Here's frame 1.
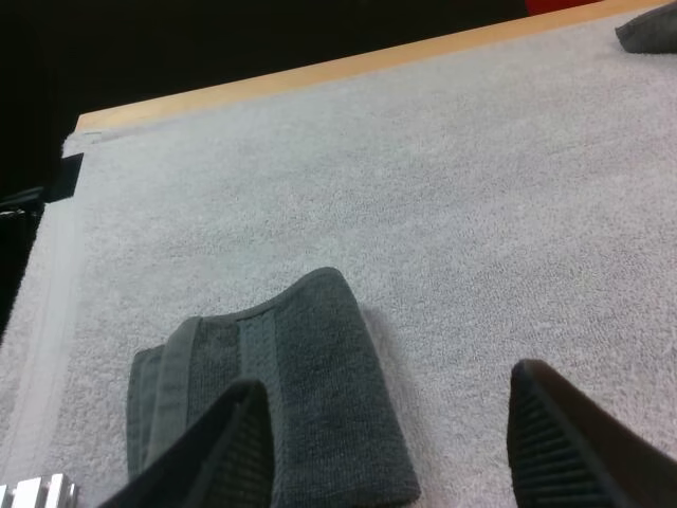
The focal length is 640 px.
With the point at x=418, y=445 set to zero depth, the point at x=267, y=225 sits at 122mm.
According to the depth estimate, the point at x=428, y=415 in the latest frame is 278mm from the camera.
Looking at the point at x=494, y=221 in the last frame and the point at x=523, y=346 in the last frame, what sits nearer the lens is the point at x=523, y=346 in the last frame.
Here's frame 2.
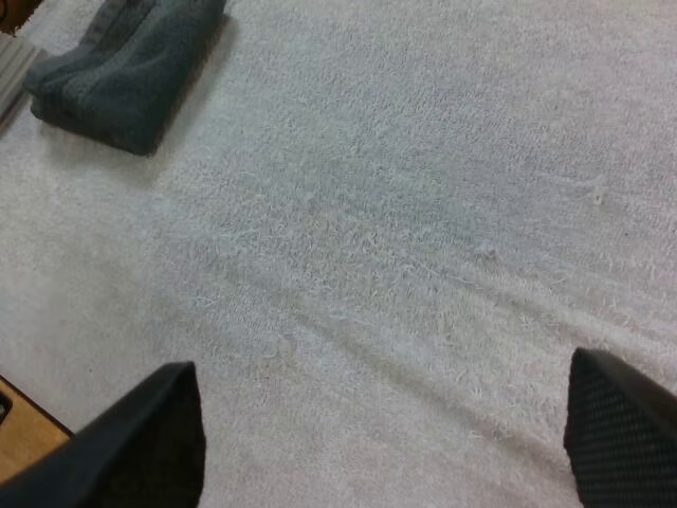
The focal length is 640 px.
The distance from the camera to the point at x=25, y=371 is 492mm.
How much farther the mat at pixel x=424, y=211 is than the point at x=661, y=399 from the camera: 331mm.
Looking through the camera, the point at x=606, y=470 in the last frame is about 98mm away.
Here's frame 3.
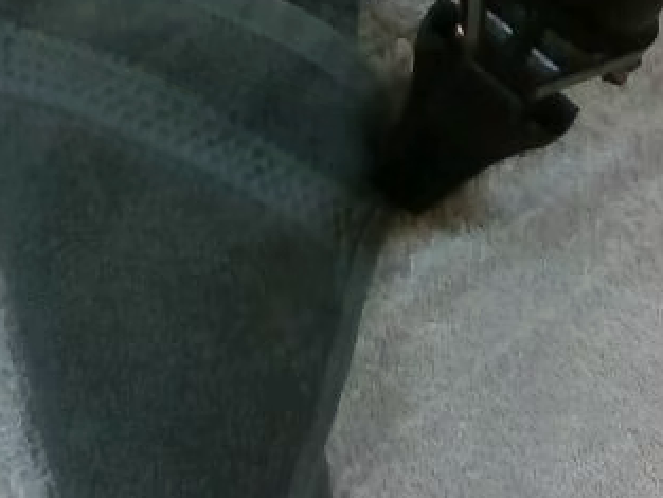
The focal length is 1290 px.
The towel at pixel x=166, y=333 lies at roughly 339mm from the camera.
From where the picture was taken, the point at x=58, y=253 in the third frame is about 346mm away.
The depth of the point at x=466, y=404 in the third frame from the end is 279mm.
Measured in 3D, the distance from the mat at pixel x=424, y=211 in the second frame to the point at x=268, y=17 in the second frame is 238mm.
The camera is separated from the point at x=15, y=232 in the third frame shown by 348mm.
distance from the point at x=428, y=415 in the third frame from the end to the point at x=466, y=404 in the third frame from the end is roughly 18mm
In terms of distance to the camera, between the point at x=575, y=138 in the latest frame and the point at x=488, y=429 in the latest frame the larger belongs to the point at x=575, y=138 in the latest frame.
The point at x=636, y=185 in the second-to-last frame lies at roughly 382mm from the camera.
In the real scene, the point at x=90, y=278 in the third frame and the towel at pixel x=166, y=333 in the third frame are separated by 25mm, point to point.
